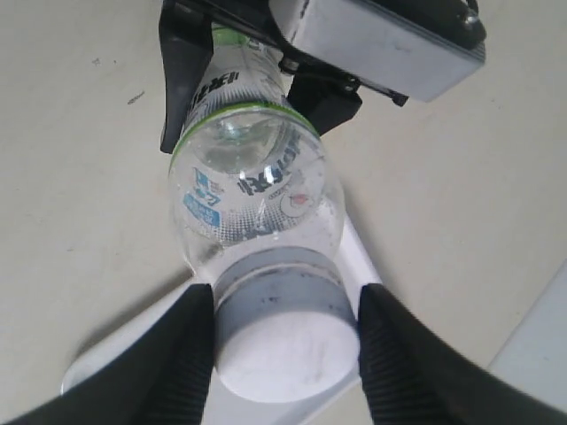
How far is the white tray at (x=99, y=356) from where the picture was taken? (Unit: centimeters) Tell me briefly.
The depth of the white tray at (x=99, y=356) is 33.3 centimeters.

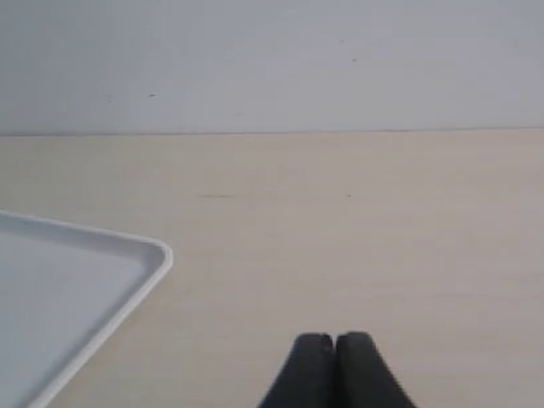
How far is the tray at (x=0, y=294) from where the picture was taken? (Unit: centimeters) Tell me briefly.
The depth of the tray at (x=0, y=294) is 46.0 centimeters.

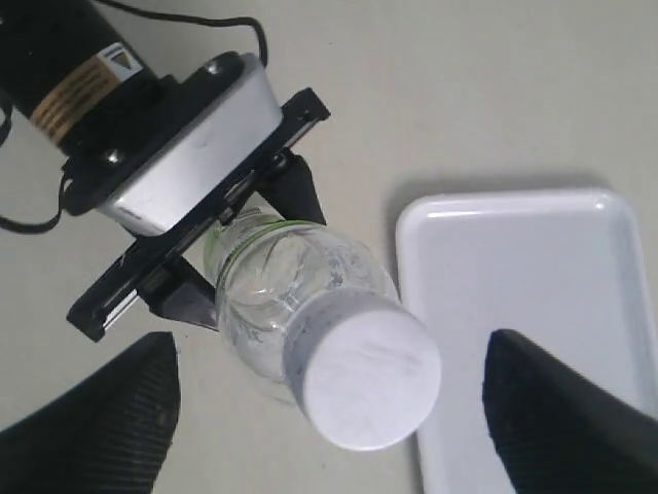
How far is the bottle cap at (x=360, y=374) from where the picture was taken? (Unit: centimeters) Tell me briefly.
The depth of the bottle cap at (x=360, y=374) is 12.7 centimeters.

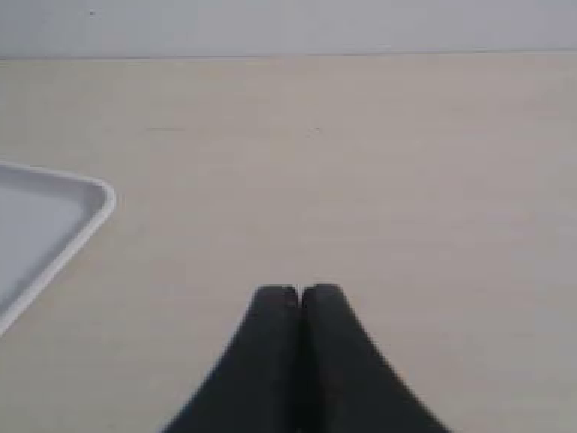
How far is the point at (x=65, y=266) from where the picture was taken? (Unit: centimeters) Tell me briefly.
The depth of the point at (x=65, y=266) is 43.1 centimeters.

